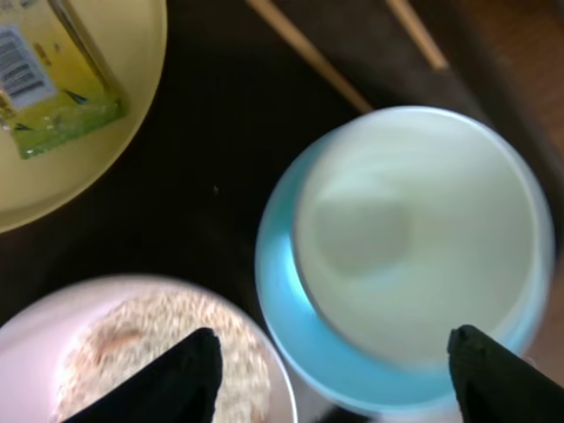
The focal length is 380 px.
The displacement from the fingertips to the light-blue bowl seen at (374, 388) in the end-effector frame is 2 centimetres right, 6 centimetres down and 3 centimetres forward.
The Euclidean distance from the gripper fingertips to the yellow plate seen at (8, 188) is 16 centimetres.
